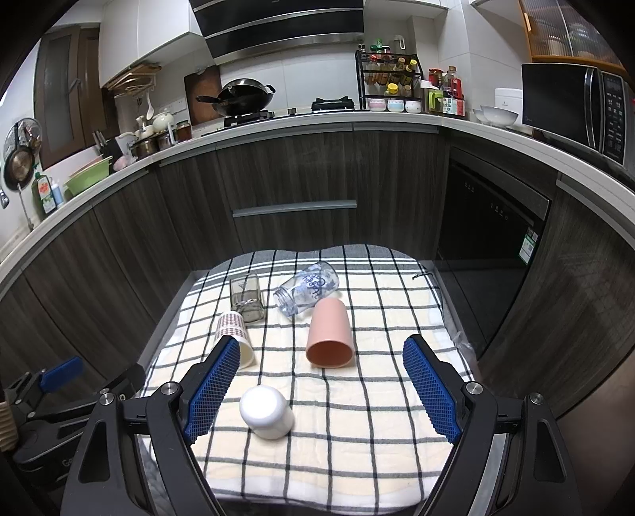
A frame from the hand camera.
> How far does the camera sit from point (425, 185)? Tell me briefly.
96.9cm from the camera.
> Depth estimate for point (132, 147), please. Tell me briefly.
Around 114.5cm.
> Along the viewing direction, how far away is point (235, 430)? Answer in a sentence.
The depth is 29.6cm.
> Between point (285, 271) and point (395, 241), which is further from where the shot was taken? Answer in a sentence.
I think point (395, 241).
> How far is it from point (315, 142) over to point (425, 185)? Tell me briefly.
Roughly 51.2cm.
> Report the point-to-point distance between point (132, 147) and point (468, 110). Tell me briefly.
approx 200.4cm
> the depth at point (468, 110)? Tell me briefly.
Roughly 76.1cm from the viewpoint.
